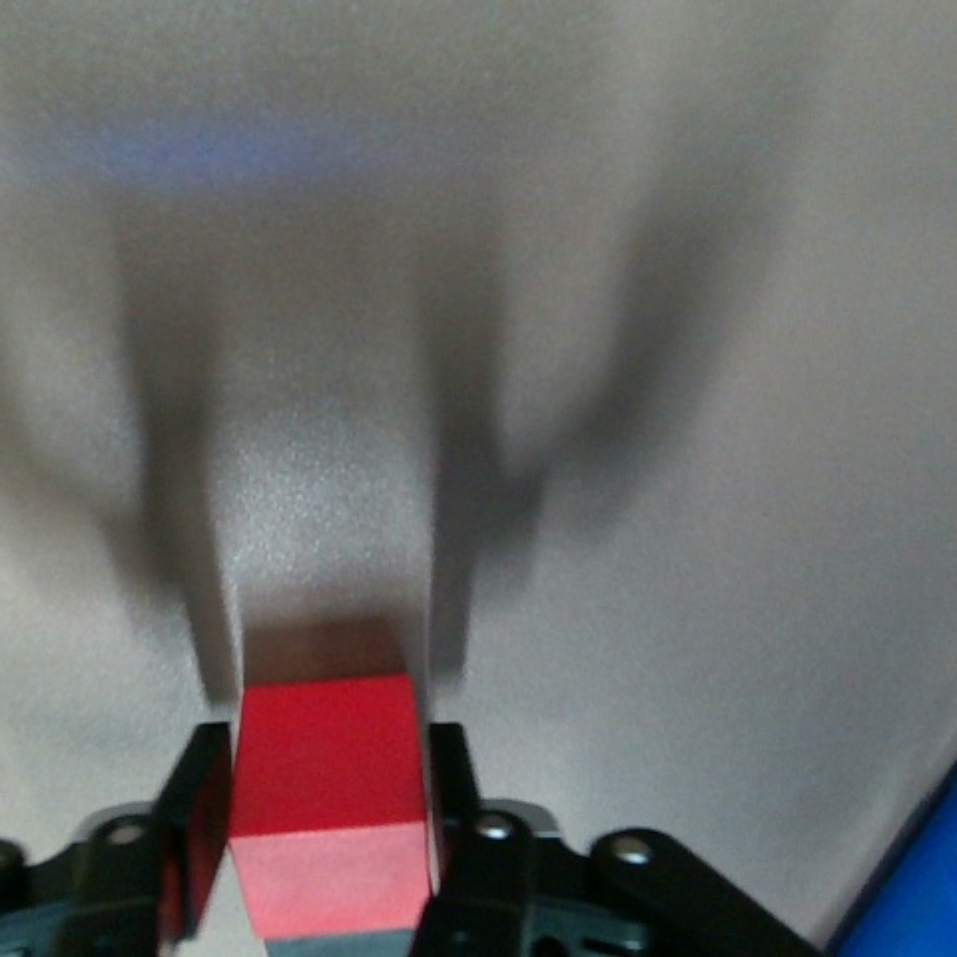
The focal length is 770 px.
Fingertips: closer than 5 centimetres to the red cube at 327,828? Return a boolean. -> true
